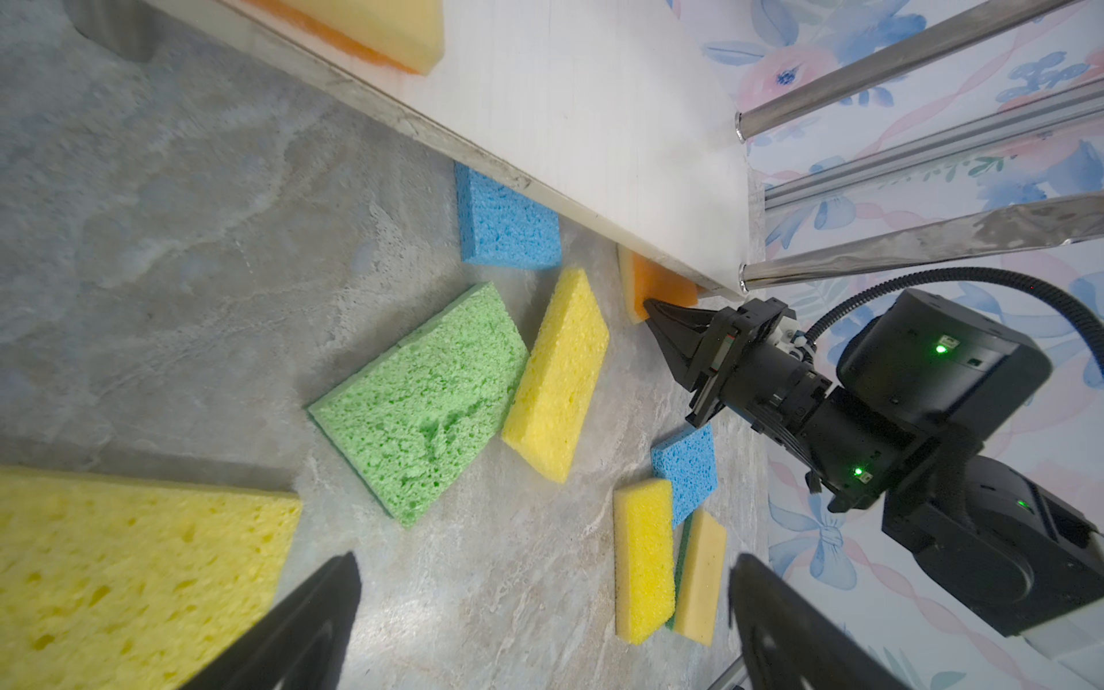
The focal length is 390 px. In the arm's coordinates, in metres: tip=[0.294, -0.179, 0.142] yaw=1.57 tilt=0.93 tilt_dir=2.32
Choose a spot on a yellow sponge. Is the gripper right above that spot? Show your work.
Yellow sponge: at (546, 415)
Where the gripper would land: (348, 492)
Gap right in the image ~ 0.101 m
Gap up in the image ~ 0.032 m
Image right, in the arm's axes = (cos(yaw), sin(yaw)) = (cos(1.57), sin(1.57)) = (0.001, 1.000)
Image up, in the arm's axes = (-sin(yaw), cos(yaw)) = (-1.000, 0.001)
Move = gap right * image right + gap up * image up = 0.101 * (0.001, 1.000) + 0.032 * (-1.000, 0.001) = (-0.032, 0.101) m
Target = tip + move = (0.294, -0.179) + (-0.032, 0.101) = (0.262, -0.078) m
Length of the move = sqrt((-0.032)**2 + 0.101**2) = 0.106 m
Lined up (within 0.02 m)? 0.106 >= 0.02, so no
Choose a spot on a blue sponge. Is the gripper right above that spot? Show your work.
Blue sponge: at (684, 461)
Where the gripper would land: (348, 492)
Gap right in the image ~ 0.331 m
Gap up in the image ~ -0.020 m (measured in the arm's xy plane; from this camera angle, the point appears above the landing spot)
Image right, in the arm's axes = (cos(yaw), sin(yaw)) = (cos(1.57), sin(1.57)) = (0.001, 1.000)
Image up, in the arm's axes = (-sin(yaw), cos(yaw)) = (-1.000, 0.001)
Move = gap right * image right + gap up * image up = 0.331 * (0.001, 1.000) + (-0.020) * (-1.000, 0.001) = (0.020, 0.331) m
Target = tip + move = (0.294, -0.179) + (0.020, 0.331) = (0.314, 0.152) m
Length of the move = sqrt(0.020**2 + 0.331**2) = 0.332 m
Lined up (within 0.02 m)? 0.332 >= 0.02, so no
